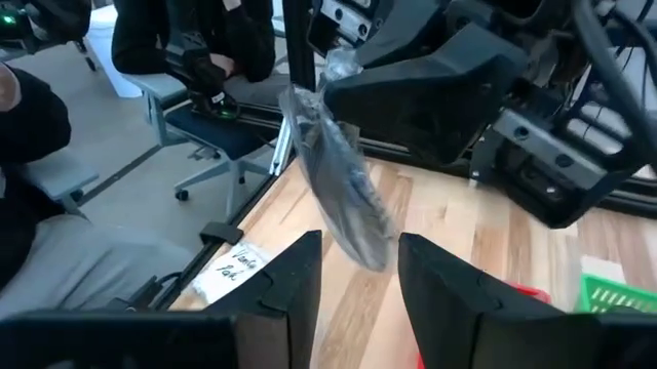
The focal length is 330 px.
1. Is the green basket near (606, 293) found on the right side of the jaws from the camera's view?
A) No B) Yes
B) Yes
2. How far is the green basket in front of your fingers, counting only the direction they point?
A) 0.091 meters B) 0.185 meters
B) 0.185 meters
